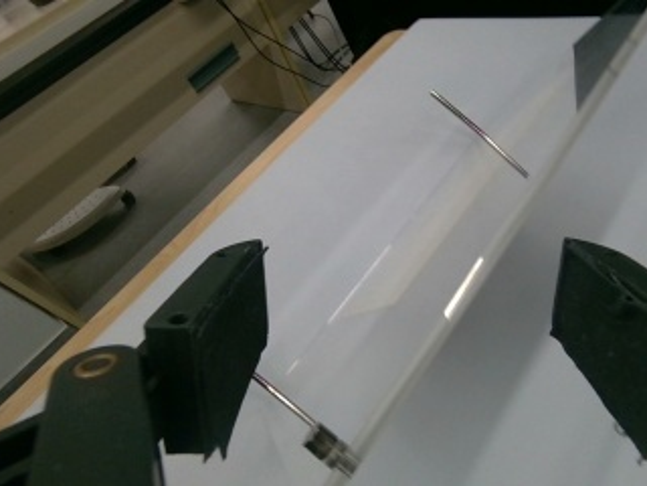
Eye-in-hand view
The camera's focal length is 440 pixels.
### How far back from the lens is the surface at (441,79)?
It's roughly 0.5 meters from the lens.

### Of the plate at (421,233) and the surface at (106,165), which lies nearer to the camera?
Going with the plate at (421,233).

### Next: the surface at (227,57) or the surface at (166,144), which is closer to the camera?
Going with the surface at (227,57).

### depth check: the surface at (11,408) vs the surface at (162,169), which is farther
The more distant is the surface at (162,169).

### How far away does the surface at (314,49) sit from the point where this was shot?
It's 2.0 meters away.

### Next, the distance between the surface at (162,169) and the plate at (421,233).
Looks like 1.8 meters.

